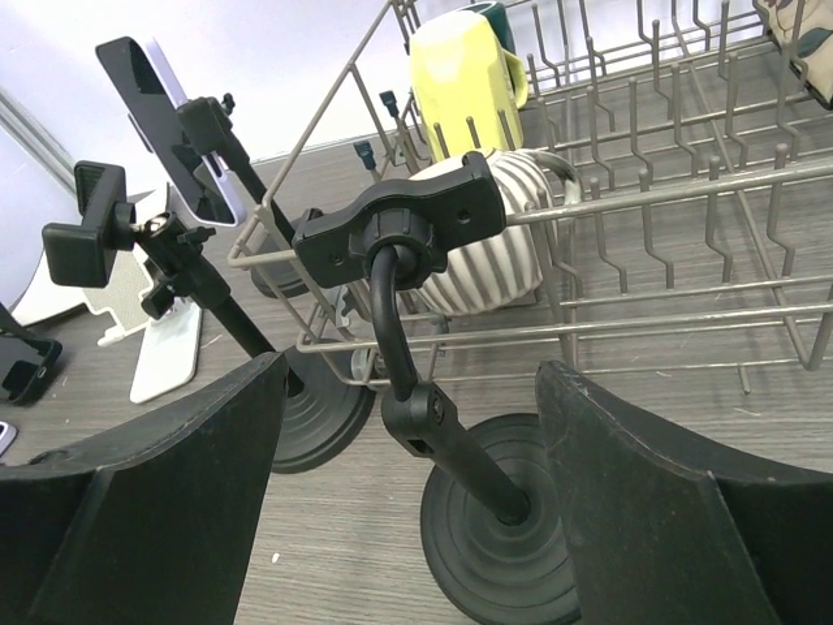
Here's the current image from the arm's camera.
**For alignment with the black clamp stand near column 492, row 539, what lateral step should the arm take? A rough figure will do.**
0.04 m to the right

**My fingers vs the phone near column 137, row 68: how far apart, left to right? A rough figure will do.**
0.19 m to the left

**how far till the fingertips are even with the phone near column 137, row 68
A rough figure will do.**
0.27 m

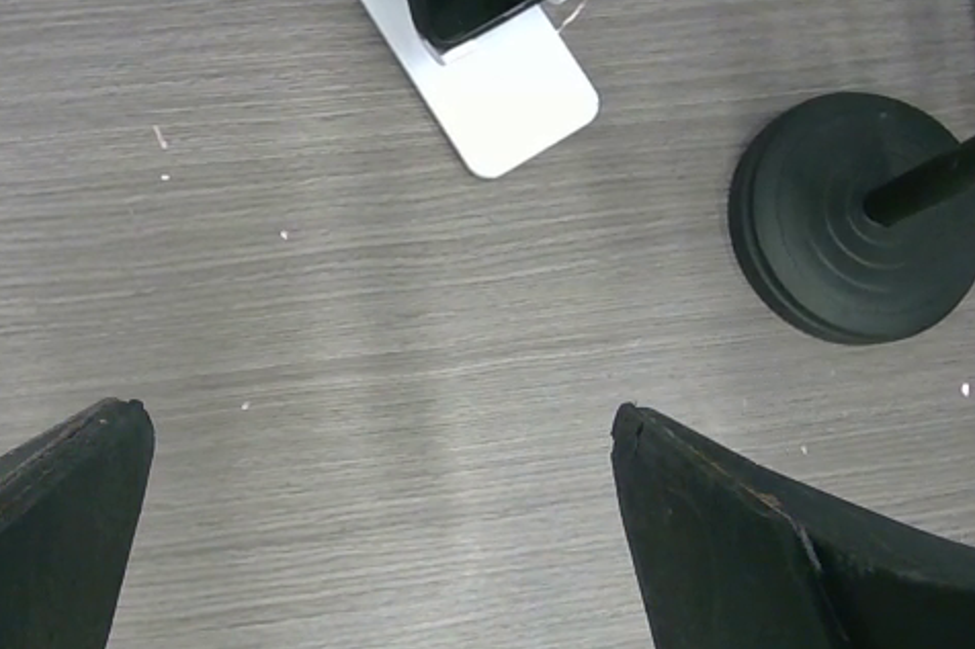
**For alignment with the white stand near column 511, row 91, what lateral step should the arm take? A rough figure will do.**
0.05 m to the right

**how far till the fingertips are even with the white stand near column 511, row 91
A rough figure will do.**
0.21 m

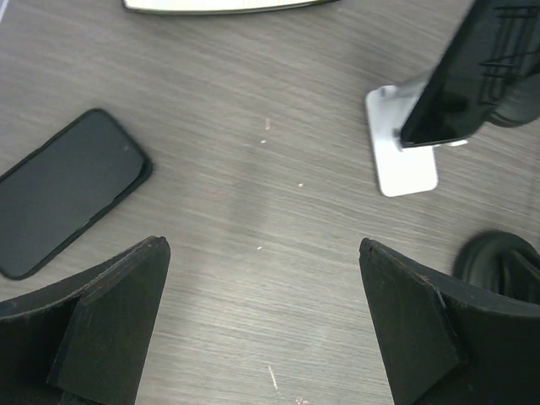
**For alignment with the phone, what lateral step should the arm take? A rough figure will do.**
0.16 m to the left

**how far till the fingertips are even with the white stand near column 406, row 170
A rough figure will do.**
0.16 m

